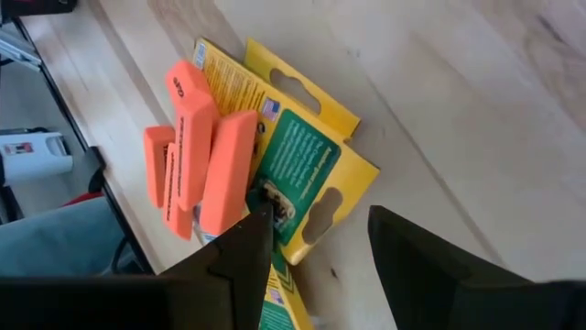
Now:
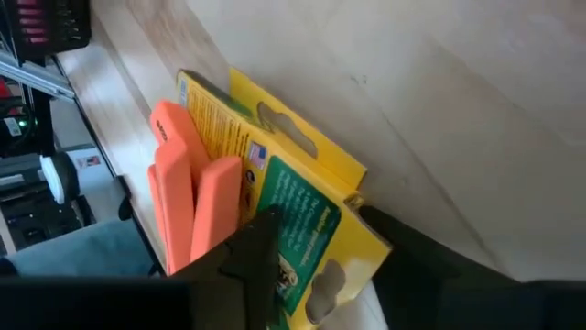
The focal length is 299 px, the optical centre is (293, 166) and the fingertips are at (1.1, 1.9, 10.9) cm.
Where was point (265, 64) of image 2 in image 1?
[276, 37]
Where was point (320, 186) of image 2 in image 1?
[325, 130]
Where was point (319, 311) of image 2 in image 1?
[314, 234]
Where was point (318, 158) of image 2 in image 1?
[321, 112]
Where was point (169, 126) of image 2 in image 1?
[188, 82]
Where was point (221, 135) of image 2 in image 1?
[235, 93]
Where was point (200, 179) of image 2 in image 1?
[219, 127]
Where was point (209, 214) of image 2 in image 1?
[230, 153]
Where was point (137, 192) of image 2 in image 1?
[113, 164]
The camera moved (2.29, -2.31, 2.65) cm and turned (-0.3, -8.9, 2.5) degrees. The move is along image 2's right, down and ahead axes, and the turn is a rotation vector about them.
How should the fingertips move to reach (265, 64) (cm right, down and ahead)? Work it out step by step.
Same point in image 1: (276, 37)
Lens distortion: small
With the camera's turn undone = (276, 37) rotated by (0.3, 8.9, -2.5) degrees = (317, 35)
Parallax in x = 317 - 265 = 52 px
Pixels from centre = 317 - 293 = 24 px
Depth = (focal length · move right - pixels from centre · move ahead) / parallax = (299 · 2.29 - 24 · 2.65) / 52 = (684.71 - 63.6) / 52 = 621.11 / 52 = 11.9 cm
Right of the camera = (x - centre x) · depth / focal length = (265 - 293) · 11.9 / 299 = -1.1 cm
Down from the camera = (y - centre y) · depth / focal length = (64 - 166) · 11.9 / 299 = -4.1 cm
Offset = (right, down, depth) - fingertips = (-1.1, -4.1, 11.9) - (1.1, 1.9, 10.9) = (-2.2, -6.0, 1.0) cm
Is that point where the fingertips would close? no
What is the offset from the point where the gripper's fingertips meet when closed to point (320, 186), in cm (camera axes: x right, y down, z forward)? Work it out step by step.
Same point in image 1: (325, 130)
Lens distortion: small
With the camera's turn undone = (325, 130) rotated by (0.3, 8.9, -2.5) degrees = (371, 125)
Parallax in y = 125 - 186 = -61 px
Pixels from centre = 125 - 166 = -41 px
Depth = (focal length · move down - pixels from centre · move ahead) / parallax = (299 · (-2.31) - (-41) · 2.65) / (-61) = (-690.69 - (-108.65)) / (-61) = -582.04 / (-61) = 9.5 cm
Right of the camera = (x - centre x) · depth / focal length = (320 - 293) · 9.5 / 299 = 0.9 cm
Down from the camera = (y - centre y) · depth / focal length = (186 - 166) · 9.5 / 299 = 0.6 cm
Offset = (right, down, depth) - fingertips = (0.9, 0.6, 9.5) - (1.1, 1.9, 10.9) = (-0.2, -1.3, -1.4) cm
Is that point where the fingertips would close? maybe
